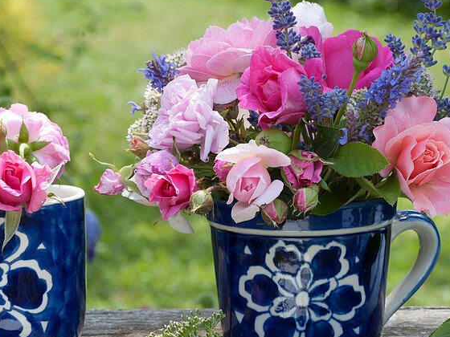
- If you measured straight from the blue ceramic mug at x=313, y=281 to the lavender sprig at x=280, y=14 with a ruler, what would you get?
1. 8.1 centimeters
2. 64.2 centimeters
3. 16.1 centimeters
4. 32.1 centimeters
- 3
- Range to the blue ceramic mug at x=313, y=281?
1. 45.2 centimeters
2. 81.0 centimeters
3. 25.3 centimeters
- 2
